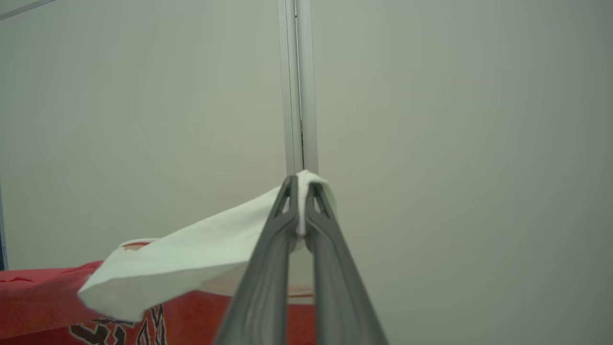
(1) Which is nearest the camera out of the surface at <427, 220> and the surface at <135, 226>?
Solution: the surface at <427, 220>
(2) Give me the depth of the pale metal post at <294, 86>.
Solution: about 549 mm
(3) The surface at <109, 66> is less than 300 mm from camera, true? Yes or no?
Solution: no
(4) Give me the depth of the surface at <260, 117>.
Solution: about 557 mm
